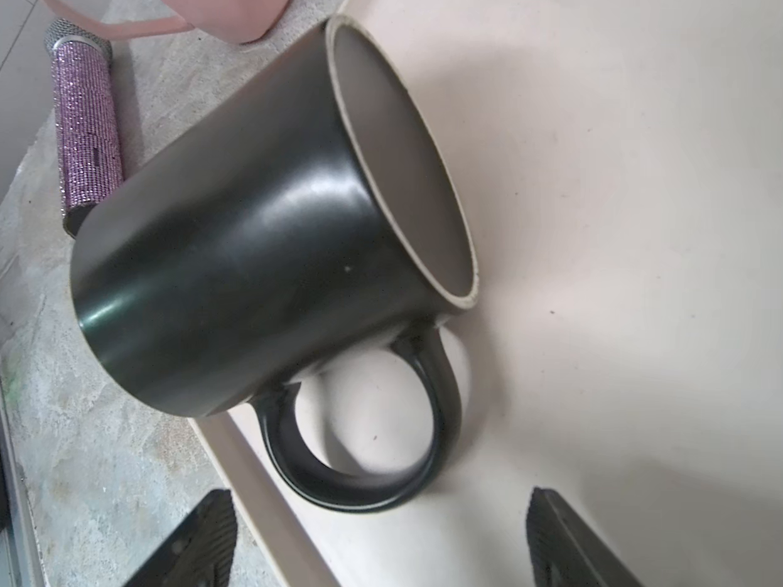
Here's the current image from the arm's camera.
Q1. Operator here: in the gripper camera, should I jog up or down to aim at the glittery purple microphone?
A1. Move up in the image.

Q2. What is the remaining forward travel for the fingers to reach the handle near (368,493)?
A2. 2.4cm.

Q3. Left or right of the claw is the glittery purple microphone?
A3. Left, judging by the image.

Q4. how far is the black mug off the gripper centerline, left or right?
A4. My estimate is 1.9cm to the left.

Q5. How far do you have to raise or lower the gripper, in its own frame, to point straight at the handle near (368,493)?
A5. You'd move 2.4cm down.

